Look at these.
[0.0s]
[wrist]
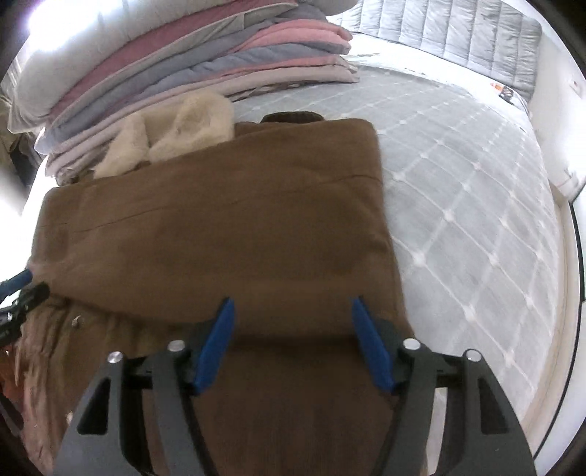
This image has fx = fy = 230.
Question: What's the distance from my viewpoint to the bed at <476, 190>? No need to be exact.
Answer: 22 cm

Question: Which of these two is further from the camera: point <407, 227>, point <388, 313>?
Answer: Point <407, 227>

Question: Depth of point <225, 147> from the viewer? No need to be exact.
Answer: 22 cm

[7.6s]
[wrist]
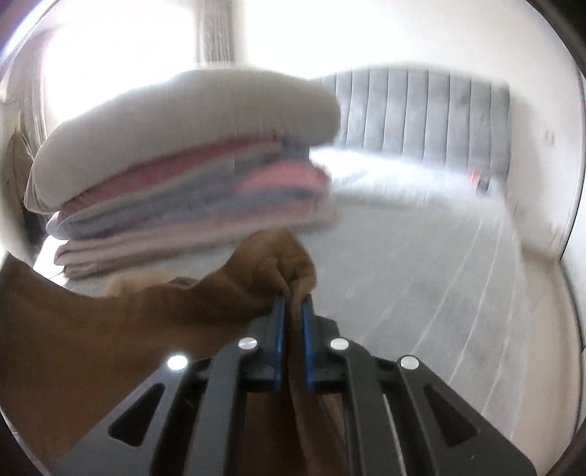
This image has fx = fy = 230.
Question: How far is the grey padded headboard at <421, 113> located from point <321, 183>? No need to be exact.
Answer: 114 cm

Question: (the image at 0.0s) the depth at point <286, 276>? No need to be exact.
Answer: 14 cm

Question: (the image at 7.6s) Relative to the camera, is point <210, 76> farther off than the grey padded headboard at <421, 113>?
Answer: No

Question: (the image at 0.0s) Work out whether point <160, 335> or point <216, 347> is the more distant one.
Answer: Point <160, 335>

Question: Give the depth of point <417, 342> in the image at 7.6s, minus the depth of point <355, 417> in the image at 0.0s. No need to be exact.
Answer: 14 cm

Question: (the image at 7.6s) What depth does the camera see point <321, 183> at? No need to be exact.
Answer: 54 cm

